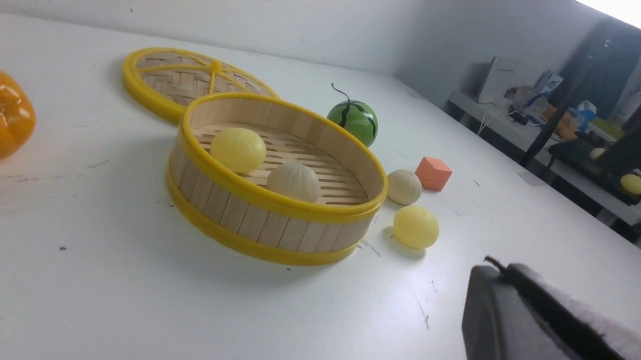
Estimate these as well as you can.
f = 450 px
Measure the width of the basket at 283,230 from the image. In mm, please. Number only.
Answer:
197
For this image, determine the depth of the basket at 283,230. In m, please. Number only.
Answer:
0.395
